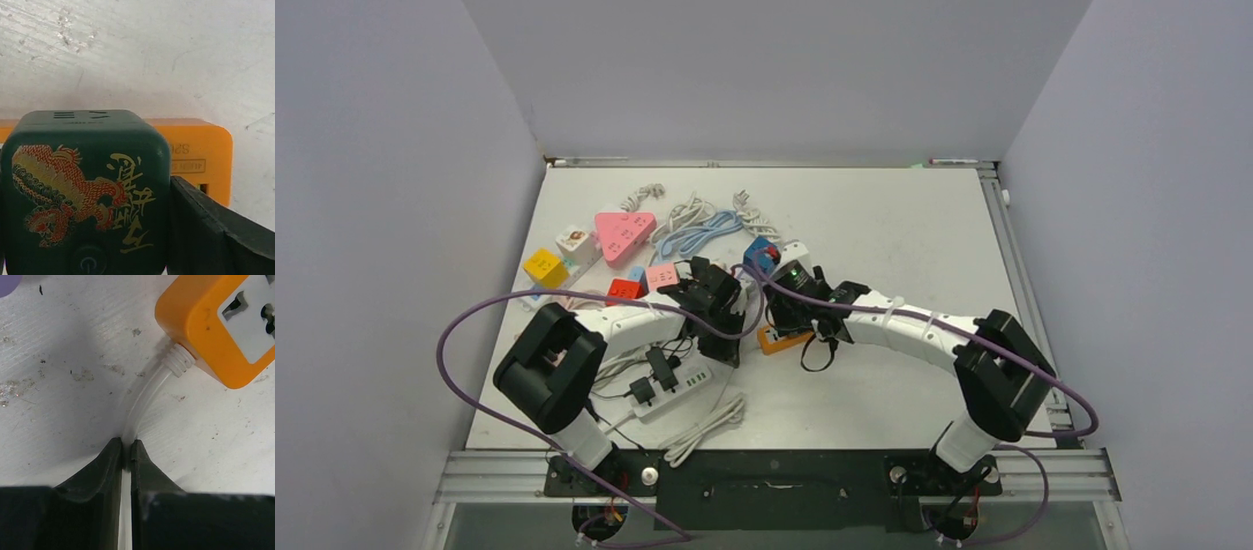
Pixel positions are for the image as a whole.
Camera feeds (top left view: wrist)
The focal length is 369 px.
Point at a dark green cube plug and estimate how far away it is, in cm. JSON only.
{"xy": [85, 198], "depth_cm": 11.5}
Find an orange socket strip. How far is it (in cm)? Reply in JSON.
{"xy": [199, 146], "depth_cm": 17.9}
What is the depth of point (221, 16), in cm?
20.5
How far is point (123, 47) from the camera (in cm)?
20.4
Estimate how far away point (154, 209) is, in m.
0.117
